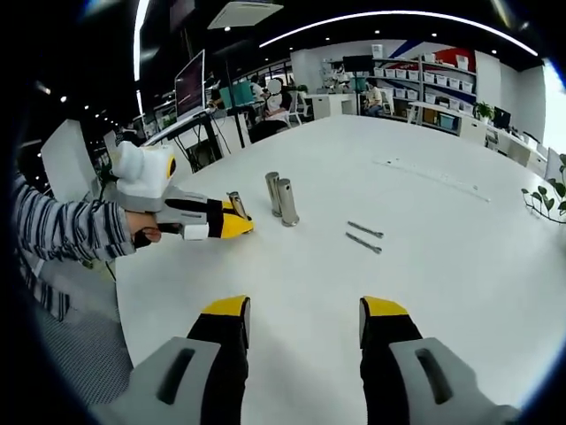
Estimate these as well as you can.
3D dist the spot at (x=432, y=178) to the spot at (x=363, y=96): 4035 mm
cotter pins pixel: (x=364, y=230)
